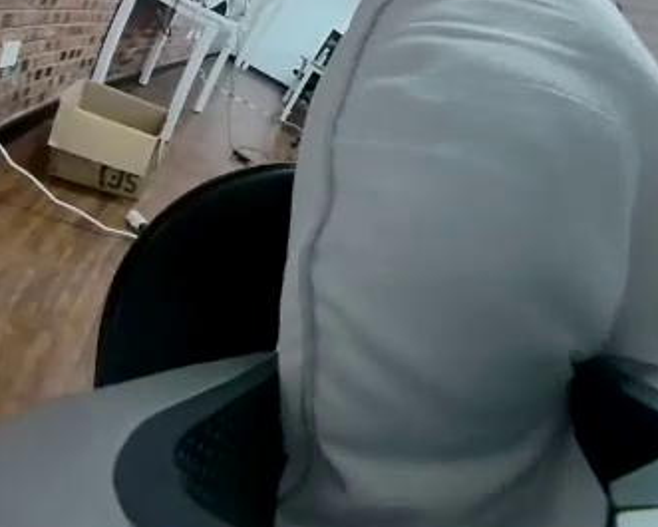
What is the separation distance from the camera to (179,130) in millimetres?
1985

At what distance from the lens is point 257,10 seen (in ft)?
12.934

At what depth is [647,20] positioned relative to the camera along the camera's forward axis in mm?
1125

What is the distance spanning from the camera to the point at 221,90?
3.172 m

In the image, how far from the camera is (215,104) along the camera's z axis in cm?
274.9

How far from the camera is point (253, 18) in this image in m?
4.024

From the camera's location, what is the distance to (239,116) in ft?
9.371

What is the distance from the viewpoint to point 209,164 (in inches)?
74.25
